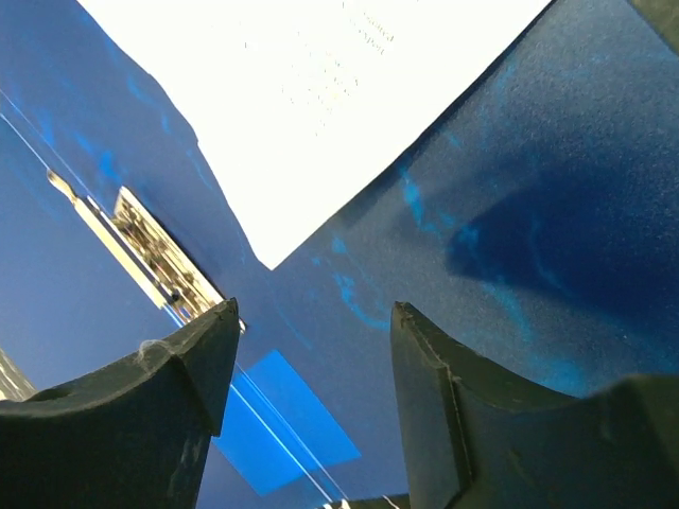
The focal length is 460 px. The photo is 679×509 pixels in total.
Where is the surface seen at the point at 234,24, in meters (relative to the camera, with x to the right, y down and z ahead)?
(-0.036, -0.080, 0.159)

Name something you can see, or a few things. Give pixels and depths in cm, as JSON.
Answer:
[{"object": "files", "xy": [330, 86], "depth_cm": 15.0}, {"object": "folder", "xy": [575, 212], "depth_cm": 13.0}]

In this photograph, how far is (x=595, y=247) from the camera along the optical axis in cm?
13.1

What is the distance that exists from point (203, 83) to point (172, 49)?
0.019 m

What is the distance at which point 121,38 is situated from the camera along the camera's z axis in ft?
0.634

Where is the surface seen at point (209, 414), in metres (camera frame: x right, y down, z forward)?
(-0.031, 0.039, 0.110)

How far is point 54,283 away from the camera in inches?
13.46

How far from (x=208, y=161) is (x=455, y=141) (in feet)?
0.353

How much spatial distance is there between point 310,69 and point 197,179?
8.6 cm

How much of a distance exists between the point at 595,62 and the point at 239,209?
141 mm

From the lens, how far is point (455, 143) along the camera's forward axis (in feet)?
0.457

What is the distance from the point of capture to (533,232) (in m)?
0.139

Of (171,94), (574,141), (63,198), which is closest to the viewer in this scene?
(574,141)

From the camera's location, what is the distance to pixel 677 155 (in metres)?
0.111

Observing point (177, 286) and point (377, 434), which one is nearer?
point (377, 434)

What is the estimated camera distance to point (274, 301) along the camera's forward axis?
0.220 metres

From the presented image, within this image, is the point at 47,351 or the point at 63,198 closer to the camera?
the point at 63,198

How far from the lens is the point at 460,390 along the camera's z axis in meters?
0.075
